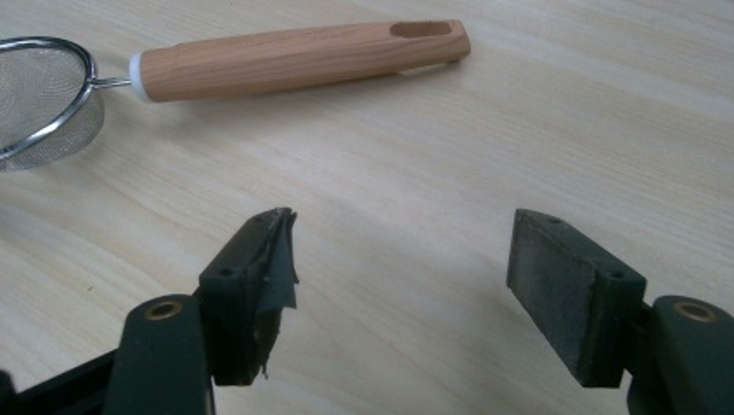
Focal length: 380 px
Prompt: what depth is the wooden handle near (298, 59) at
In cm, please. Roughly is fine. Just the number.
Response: 14

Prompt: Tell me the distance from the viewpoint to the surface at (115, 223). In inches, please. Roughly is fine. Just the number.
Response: 6

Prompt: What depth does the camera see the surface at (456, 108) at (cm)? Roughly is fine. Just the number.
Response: 15

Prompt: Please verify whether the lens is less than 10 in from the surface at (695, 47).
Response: yes

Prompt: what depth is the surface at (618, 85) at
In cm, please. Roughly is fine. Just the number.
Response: 14

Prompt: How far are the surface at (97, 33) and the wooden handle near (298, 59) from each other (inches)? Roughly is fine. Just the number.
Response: 4

